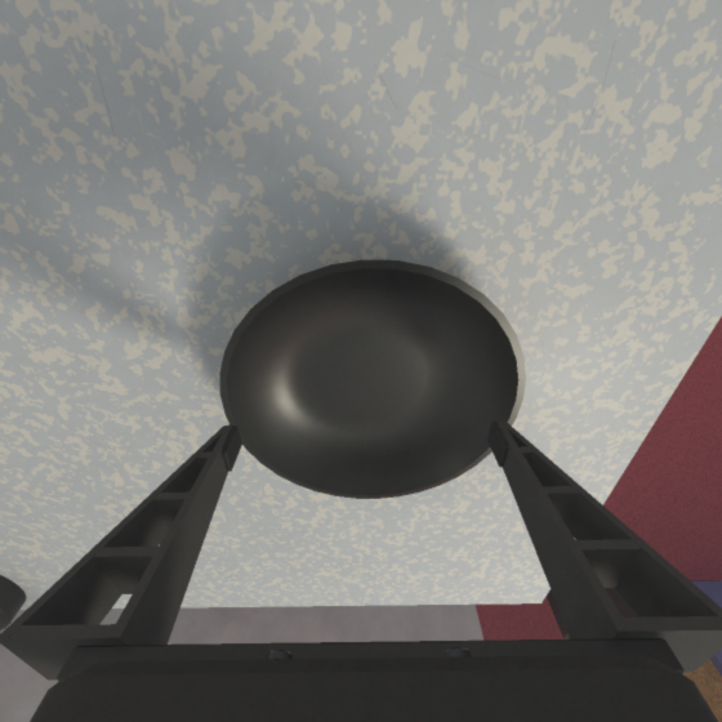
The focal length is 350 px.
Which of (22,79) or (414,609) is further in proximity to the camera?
(414,609)

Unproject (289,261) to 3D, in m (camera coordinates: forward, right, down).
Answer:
(0.141, -0.029, -0.040)

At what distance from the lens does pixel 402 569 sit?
0.279 meters

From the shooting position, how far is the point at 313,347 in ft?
0.521

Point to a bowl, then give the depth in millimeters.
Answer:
[371,378], 169 millimeters

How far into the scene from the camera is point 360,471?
0.190m

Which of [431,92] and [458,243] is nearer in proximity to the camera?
[431,92]

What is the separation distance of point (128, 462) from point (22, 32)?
0.630 feet

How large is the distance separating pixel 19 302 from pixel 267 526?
0.189 meters

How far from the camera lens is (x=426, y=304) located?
0.142 m

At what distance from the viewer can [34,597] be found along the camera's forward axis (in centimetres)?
30.1

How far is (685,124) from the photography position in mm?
117

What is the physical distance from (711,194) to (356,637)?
60.9cm

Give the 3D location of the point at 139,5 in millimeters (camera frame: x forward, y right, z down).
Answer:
(100, -63, -102)

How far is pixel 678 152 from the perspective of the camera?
0.121 m

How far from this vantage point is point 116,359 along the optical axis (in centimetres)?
16.6

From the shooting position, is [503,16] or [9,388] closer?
[503,16]

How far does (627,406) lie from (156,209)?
240 millimetres
